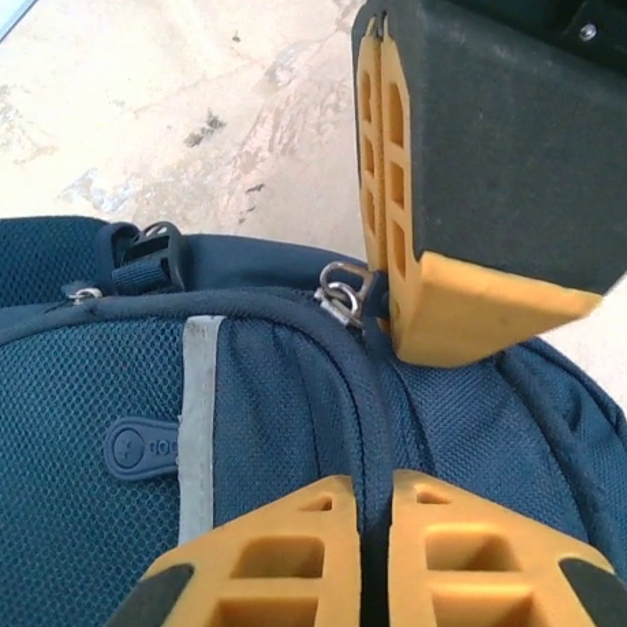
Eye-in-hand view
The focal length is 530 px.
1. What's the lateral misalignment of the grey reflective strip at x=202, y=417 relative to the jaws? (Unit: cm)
left: 3.8 centimetres
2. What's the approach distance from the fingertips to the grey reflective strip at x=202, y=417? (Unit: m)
roughly 0.026 metres
